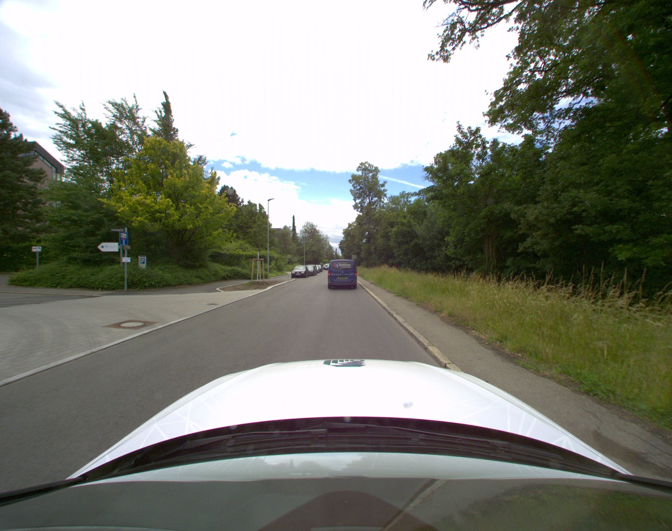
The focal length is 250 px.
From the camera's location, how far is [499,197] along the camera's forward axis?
1465 centimetres

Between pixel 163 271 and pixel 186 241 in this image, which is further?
pixel 186 241

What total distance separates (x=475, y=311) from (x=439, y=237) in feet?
60.6

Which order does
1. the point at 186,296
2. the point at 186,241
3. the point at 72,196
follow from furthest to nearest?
the point at 186,241 > the point at 72,196 > the point at 186,296

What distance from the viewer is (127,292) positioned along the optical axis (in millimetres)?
12298

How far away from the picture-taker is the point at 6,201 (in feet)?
65.2

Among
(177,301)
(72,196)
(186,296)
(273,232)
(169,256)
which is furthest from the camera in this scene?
(273,232)

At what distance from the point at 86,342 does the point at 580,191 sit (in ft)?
45.8

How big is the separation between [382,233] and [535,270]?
35032 mm

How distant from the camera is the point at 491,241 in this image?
14.4 meters

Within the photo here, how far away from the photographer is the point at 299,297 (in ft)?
39.8

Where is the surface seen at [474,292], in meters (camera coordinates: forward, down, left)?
(7.30, 0.81, -3.88)

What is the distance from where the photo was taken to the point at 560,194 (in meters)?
9.92

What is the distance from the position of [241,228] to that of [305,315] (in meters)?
41.7

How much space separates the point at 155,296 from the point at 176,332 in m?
6.72

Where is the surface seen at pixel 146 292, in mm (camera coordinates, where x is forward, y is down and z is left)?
(12288, 1367, 9516)

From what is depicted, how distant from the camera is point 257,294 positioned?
13409 mm

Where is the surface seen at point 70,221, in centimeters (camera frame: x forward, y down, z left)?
(1343, -227, 1445)

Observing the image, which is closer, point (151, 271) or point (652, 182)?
point (652, 182)

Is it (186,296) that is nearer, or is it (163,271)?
(186,296)

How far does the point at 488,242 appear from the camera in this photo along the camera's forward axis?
15856 mm

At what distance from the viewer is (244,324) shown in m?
6.53

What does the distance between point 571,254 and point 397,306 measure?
26.2ft
